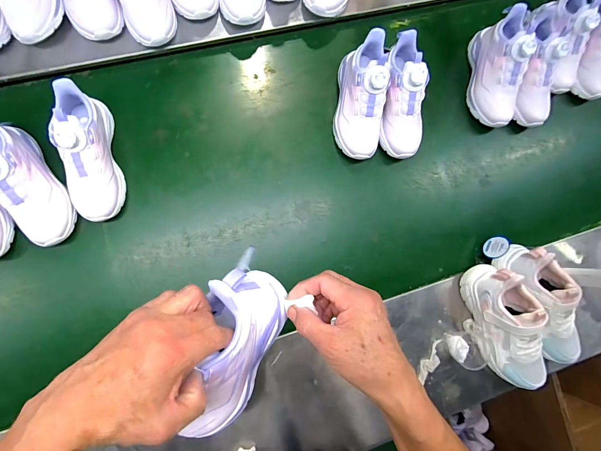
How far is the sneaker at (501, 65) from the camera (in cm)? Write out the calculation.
Edges: (521, 2), (479, 122)
Physical size across the line of sight ≈ 26.4 cm
Size in the image = √((521 - 479)² + (122 - 2)²) = 127 px
Focal length ≈ 300 px
Depth = focal length · physical size / size in the image = 300 · 26.4 / 127 = 62.4 cm
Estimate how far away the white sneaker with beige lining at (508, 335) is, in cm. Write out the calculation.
Edges: (469, 268), (543, 386)
Physical size across the line of sight ≈ 25.1 cm
Size in the image = √((543 - 469)² + (386 - 268)²) = 139 px
Depth = focal length · physical size / size in the image = 300 · 25.1 / 139 = 54.2 cm
